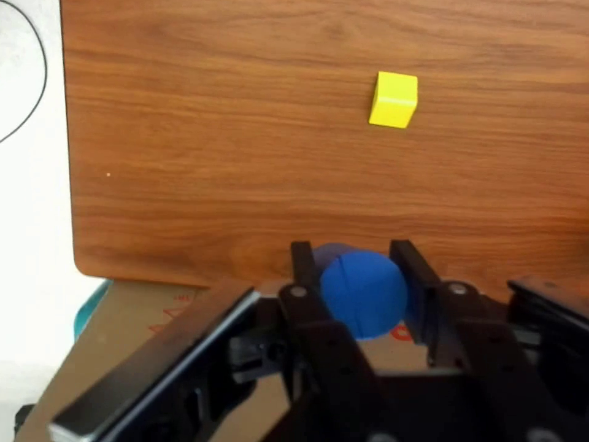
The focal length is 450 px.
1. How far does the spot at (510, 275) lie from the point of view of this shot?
0.409 metres.
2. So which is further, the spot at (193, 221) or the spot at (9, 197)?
The spot at (9, 197).
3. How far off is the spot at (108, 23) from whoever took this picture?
0.354 metres.
